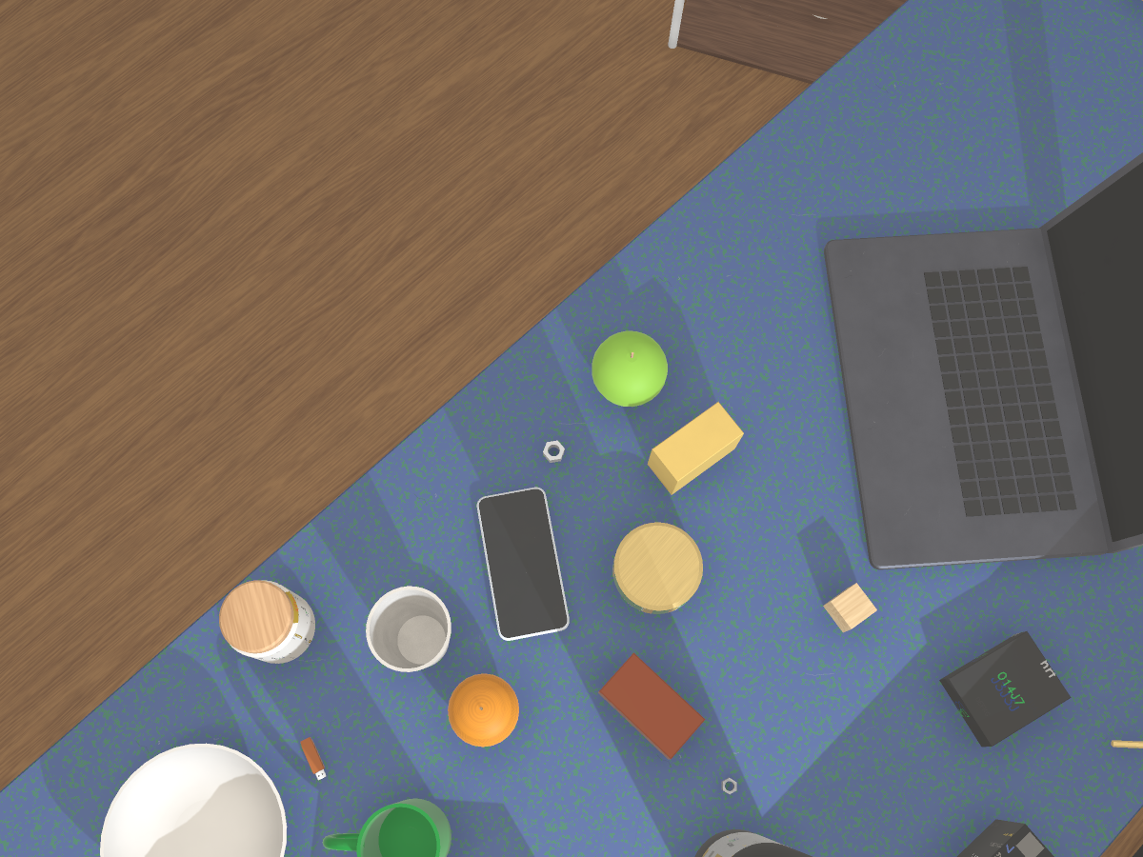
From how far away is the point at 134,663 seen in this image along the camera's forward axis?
178.3 cm

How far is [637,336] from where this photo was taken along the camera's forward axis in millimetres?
1082

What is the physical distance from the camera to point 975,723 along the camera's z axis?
1020 millimetres

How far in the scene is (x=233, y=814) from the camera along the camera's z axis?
1007 millimetres

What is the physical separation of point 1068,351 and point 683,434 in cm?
42.1

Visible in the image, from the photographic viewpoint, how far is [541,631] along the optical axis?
1054 mm

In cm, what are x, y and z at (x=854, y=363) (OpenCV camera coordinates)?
(29.2, -6.7, 113.2)

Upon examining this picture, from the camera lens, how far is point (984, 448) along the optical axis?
3.631 feet

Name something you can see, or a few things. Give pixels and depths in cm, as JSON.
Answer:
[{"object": "box", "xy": [1005, 689], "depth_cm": 102.5}, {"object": "nut", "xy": [553, 445], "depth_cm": 110.7}]

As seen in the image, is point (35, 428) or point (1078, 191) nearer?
point (1078, 191)

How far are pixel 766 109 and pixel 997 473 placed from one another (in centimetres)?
118.6

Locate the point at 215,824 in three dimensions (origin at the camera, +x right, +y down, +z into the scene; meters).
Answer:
(-0.325, 0.361, 1.004)

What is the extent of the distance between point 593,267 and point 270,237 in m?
0.591

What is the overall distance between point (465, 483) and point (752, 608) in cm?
30.9

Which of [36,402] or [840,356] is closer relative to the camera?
[840,356]

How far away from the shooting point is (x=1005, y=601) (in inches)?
42.39

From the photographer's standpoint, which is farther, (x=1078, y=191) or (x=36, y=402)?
(x=36, y=402)

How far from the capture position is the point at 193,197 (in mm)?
2021
